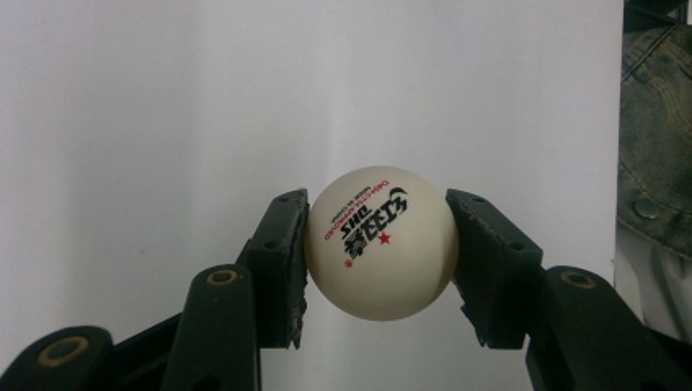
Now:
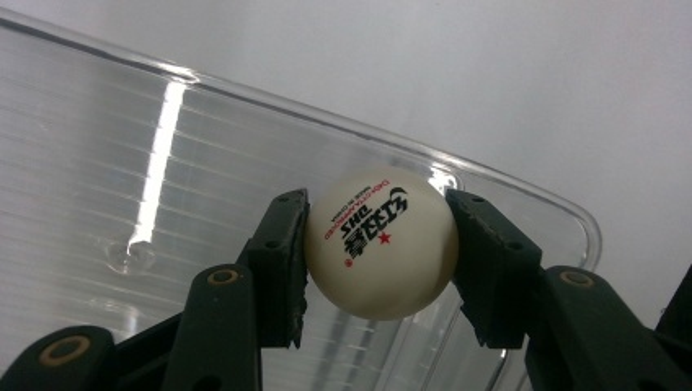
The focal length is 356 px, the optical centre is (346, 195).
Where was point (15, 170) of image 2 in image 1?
out of view
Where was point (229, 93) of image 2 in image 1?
out of view
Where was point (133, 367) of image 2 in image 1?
on the gripper
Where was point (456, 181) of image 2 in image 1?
out of view
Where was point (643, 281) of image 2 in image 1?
out of view
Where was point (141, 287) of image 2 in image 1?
out of view
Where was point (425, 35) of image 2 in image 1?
out of view
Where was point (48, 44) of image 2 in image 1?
out of view
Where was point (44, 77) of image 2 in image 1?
out of view
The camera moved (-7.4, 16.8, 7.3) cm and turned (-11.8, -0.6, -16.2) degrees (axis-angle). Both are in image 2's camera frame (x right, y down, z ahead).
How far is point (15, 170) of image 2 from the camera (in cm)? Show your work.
Same point in image 1: out of view, so can't triangulate
Depth by eye ≈ 14.2 cm
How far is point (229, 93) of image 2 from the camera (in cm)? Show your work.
Same point in image 1: out of view, so can't triangulate
Depth by eye ≈ 14.1 cm
